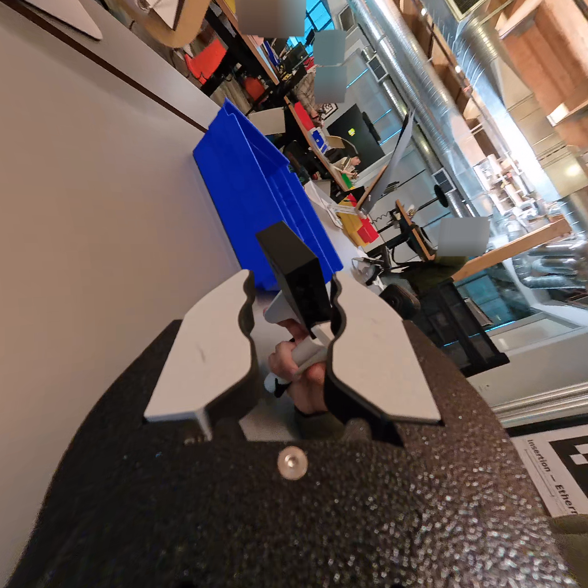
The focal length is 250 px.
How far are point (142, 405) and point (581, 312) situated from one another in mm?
5372

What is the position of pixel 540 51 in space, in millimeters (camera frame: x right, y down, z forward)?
(2982, -2930, 2979)

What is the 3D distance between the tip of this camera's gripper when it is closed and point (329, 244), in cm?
39.6

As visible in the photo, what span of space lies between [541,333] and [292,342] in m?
5.076

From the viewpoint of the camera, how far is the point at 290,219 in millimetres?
554

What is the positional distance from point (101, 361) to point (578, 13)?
479.0cm

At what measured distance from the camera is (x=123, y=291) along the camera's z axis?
0.697 feet

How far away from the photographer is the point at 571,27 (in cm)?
262.2

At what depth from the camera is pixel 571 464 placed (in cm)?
50.4

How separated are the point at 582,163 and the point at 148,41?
476.6 cm

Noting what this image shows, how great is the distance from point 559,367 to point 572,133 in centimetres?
288.6

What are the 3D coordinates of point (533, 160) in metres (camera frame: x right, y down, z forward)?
(2.717, -1.516, 2.804)

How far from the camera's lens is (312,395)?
0.894 ft

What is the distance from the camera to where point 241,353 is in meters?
0.078

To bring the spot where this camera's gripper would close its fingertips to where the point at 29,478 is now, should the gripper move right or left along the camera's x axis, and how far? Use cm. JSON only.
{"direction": "left", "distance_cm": 13.5}

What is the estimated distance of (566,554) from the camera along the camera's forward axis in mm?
239

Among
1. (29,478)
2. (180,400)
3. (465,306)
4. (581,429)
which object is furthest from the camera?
(465,306)

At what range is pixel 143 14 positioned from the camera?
281 millimetres

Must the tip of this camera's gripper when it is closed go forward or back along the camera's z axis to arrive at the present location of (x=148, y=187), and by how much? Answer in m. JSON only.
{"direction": "forward", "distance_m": 0.154}

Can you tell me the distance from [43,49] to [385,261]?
3.850 feet

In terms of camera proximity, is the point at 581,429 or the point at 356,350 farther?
the point at 581,429

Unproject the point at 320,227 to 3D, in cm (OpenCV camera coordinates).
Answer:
(5.7, -14.2, 52.8)

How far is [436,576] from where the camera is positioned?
0.037 metres

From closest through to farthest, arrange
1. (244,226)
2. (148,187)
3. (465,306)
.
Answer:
(148,187) < (244,226) < (465,306)

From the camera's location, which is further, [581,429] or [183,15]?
[581,429]

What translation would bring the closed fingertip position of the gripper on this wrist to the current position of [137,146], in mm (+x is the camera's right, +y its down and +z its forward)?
(-200, -178, 174)

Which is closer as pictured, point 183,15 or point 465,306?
point 183,15
